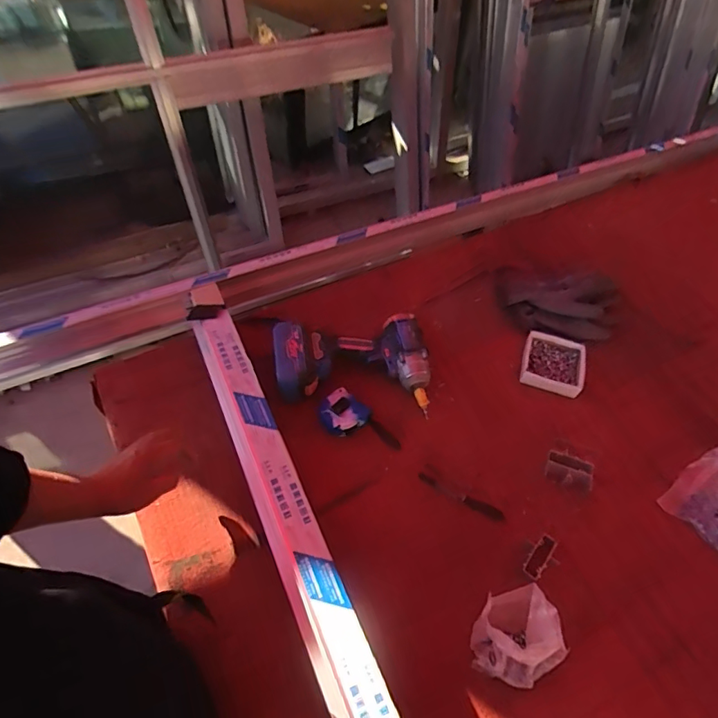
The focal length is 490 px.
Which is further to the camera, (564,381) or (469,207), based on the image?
(469,207)

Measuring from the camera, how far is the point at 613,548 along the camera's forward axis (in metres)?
0.698

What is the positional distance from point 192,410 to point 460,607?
48.7 cm

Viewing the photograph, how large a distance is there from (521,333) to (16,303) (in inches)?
67.82

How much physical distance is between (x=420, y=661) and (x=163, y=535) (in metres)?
0.374

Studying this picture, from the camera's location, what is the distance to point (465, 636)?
0.609 metres

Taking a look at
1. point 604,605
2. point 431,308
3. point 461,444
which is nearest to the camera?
point 604,605

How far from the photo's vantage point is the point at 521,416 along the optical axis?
0.810 meters

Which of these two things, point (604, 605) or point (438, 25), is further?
point (438, 25)

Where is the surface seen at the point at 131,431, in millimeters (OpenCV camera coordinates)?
(-361, 114, 777)

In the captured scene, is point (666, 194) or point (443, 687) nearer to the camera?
point (443, 687)

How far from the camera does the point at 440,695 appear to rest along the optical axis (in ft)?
1.912

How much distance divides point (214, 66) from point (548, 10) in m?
1.520

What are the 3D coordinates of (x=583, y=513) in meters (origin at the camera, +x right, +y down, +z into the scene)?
(0.333, 0.229, 0.728)

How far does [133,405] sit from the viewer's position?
2.581 feet

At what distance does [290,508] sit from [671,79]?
87.58 inches

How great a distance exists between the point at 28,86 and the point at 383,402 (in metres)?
1.211

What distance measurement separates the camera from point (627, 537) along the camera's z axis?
2.341ft

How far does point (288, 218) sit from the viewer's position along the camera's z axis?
2.150 metres

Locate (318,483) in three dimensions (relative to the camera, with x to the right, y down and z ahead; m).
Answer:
(-0.059, 0.181, 0.717)

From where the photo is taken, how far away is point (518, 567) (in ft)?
2.163

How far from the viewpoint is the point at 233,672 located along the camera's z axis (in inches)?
24.21

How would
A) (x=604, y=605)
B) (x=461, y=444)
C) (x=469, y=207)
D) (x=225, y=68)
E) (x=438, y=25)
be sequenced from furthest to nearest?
(x=438, y=25), (x=225, y=68), (x=469, y=207), (x=461, y=444), (x=604, y=605)
